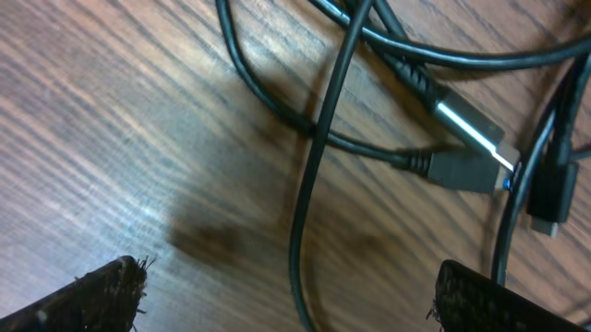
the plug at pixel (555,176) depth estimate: 105 millimeters
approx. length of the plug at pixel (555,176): 26 millimeters
